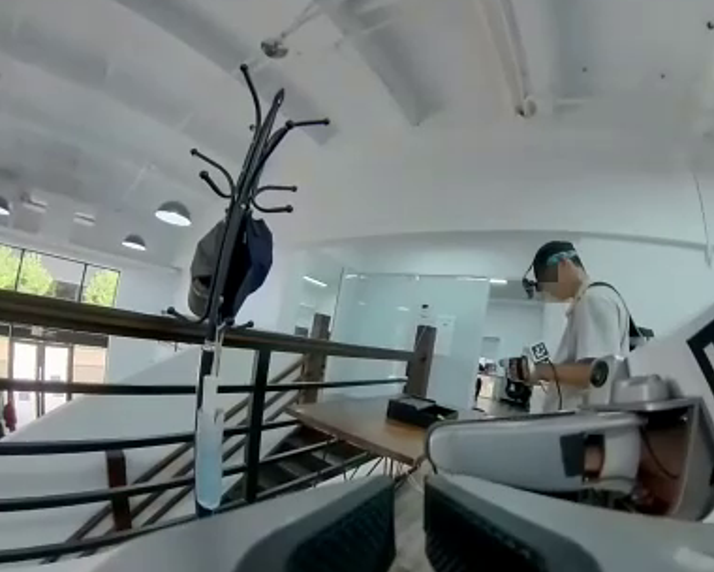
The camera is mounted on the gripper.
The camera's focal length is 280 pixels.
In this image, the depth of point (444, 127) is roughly 2.8m.
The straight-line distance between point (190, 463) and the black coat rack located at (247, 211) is 2.5m.
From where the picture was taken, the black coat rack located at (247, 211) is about 0.7m away.
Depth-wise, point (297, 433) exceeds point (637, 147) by 1.2m.
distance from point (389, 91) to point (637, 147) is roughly 2.3m
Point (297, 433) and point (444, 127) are 3.6m apart.
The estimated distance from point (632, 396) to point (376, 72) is 3.1m.
